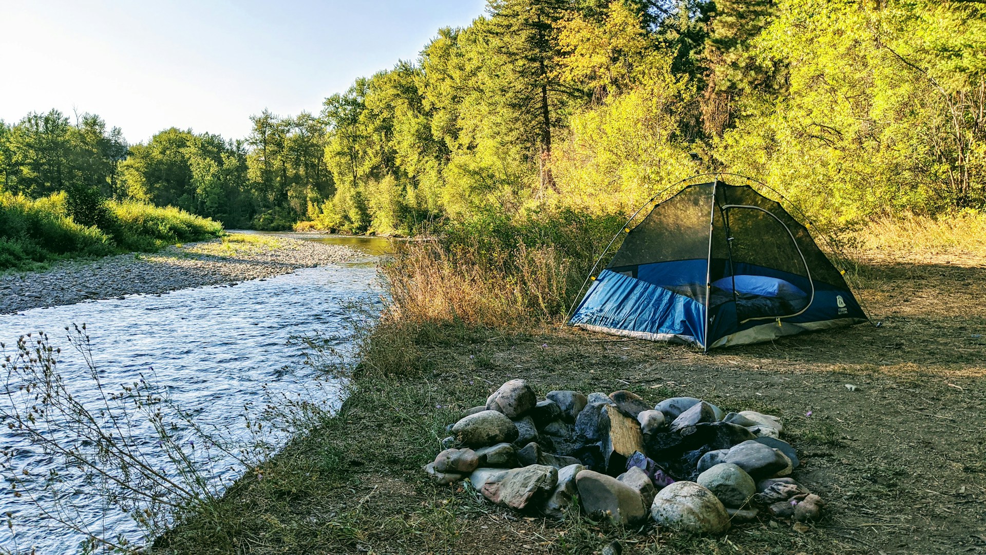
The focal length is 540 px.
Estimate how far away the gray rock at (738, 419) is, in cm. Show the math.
Opposite edges: (725, 415), (757, 423)
Real size ~ 25.0 cm
Size in pixels = sqrt((757 - 725)**2 + (423 - 415)**2) = 33 px
Distance from the camera = focal length * real size / size in pixels = 540 * 25.0 / 33 = 409.1 cm
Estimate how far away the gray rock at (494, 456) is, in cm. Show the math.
Opposite edges: (476, 454), (516, 449)
Real size ~ 27.6 cm
Size in pixels = sqrt((516 - 476)**2 + (454 - 449)**2) = 40 px
Distance from the camera = focal length * real size / size in pixels = 540 * 27.6 / 40 = 372.6 cm
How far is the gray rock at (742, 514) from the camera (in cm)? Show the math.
Opposite edges: (727, 513), (758, 511)
Real size ~ 18.2 cm
Size in pixels = sqrt((758 - 727)**2 + (513 - 511)**2) = 31 px
Distance from the camera = focal length * real size / size in pixels = 540 * 18.2 / 31 = 317.0 cm
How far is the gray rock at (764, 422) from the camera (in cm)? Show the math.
Opposite edges: (738, 413), (783, 429)
Real size ~ 37.3 cm
Size in pixels = sqrt((783 - 738)**2 + (429 - 413)**2) = 48 px
Distance from the camera = focal length * real size / size in pixels = 540 * 37.3 / 48 = 419.6 cm
